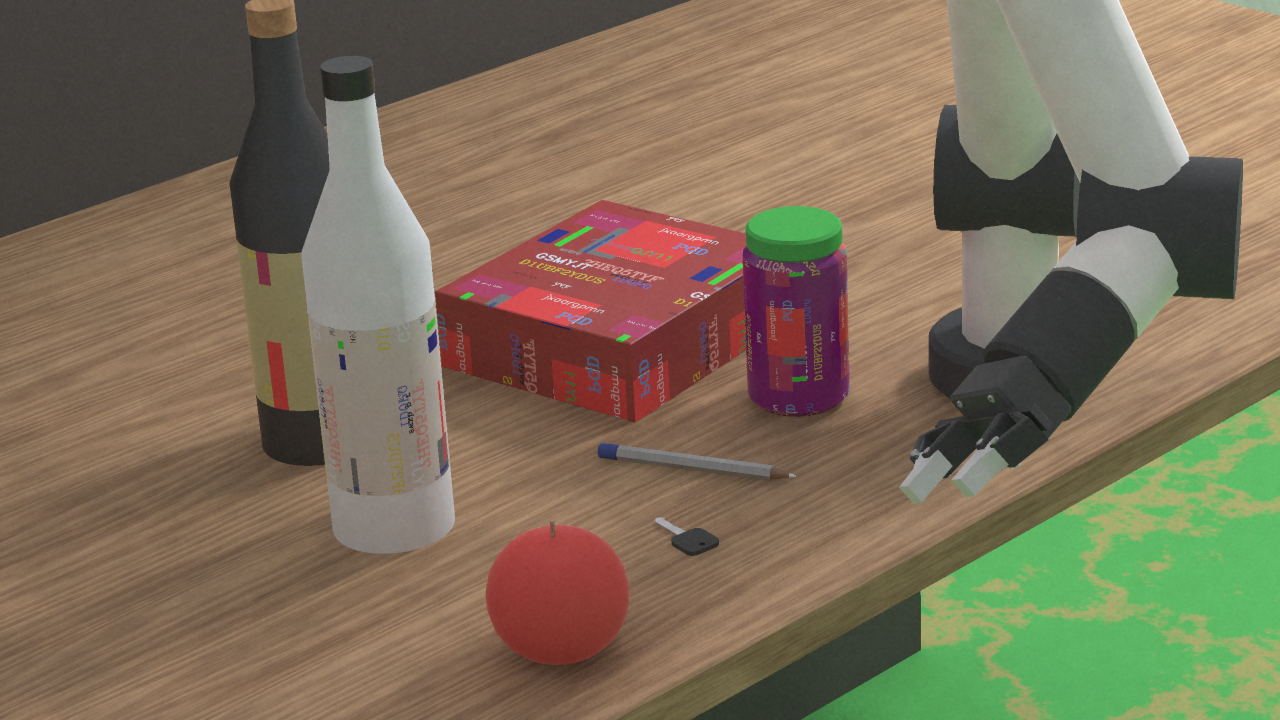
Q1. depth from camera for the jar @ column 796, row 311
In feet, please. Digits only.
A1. 5.8

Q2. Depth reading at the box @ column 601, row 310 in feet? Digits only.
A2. 6.0

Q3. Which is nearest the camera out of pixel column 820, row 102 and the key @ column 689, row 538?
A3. key @ column 689, row 538

